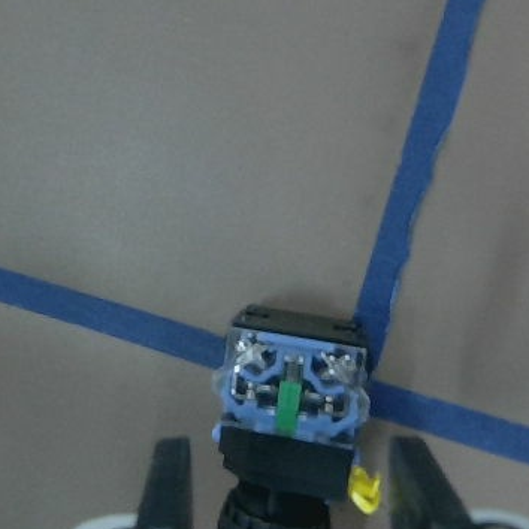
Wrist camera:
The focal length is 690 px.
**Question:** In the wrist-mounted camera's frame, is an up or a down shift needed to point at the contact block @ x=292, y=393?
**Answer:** Direction: up.

